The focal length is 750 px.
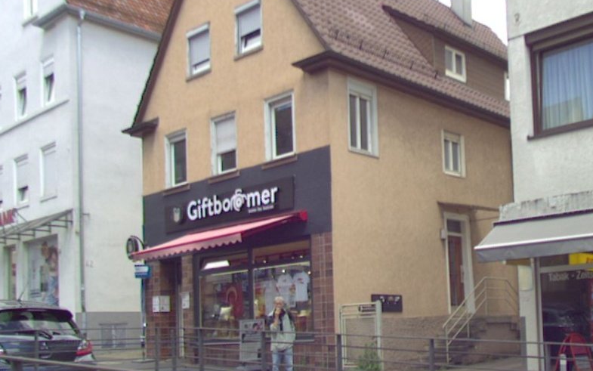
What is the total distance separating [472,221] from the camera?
1986 cm

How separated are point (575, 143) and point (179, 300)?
12219 mm

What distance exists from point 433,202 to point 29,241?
1462cm

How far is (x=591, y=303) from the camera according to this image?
11944 mm

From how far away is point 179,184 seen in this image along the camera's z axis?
22.2 meters

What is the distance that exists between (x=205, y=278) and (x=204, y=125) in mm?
3780

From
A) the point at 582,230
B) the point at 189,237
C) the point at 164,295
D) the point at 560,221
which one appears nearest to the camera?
the point at 582,230

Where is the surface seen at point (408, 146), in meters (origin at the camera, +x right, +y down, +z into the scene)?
(2.74, -0.91, 18.36)

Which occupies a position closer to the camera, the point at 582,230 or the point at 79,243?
the point at 582,230

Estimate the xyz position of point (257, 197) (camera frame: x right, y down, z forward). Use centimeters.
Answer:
(-86, 29, 1760)

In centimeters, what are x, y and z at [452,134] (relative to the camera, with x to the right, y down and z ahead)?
(412, -130, 1989)

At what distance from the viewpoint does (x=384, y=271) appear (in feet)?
55.8

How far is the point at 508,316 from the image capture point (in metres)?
20.3

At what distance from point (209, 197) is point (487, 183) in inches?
300

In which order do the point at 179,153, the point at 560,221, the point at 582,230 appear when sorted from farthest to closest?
the point at 179,153 → the point at 560,221 → the point at 582,230

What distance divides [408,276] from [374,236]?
4.76 feet

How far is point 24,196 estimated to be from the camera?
90.0 feet

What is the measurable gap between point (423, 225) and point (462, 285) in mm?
2302

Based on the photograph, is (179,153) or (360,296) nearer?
(360,296)

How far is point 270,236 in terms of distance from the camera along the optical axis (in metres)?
17.4

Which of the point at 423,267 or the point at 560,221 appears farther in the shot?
the point at 423,267

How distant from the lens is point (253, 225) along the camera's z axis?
17424 millimetres

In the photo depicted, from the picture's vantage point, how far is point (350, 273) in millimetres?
16216
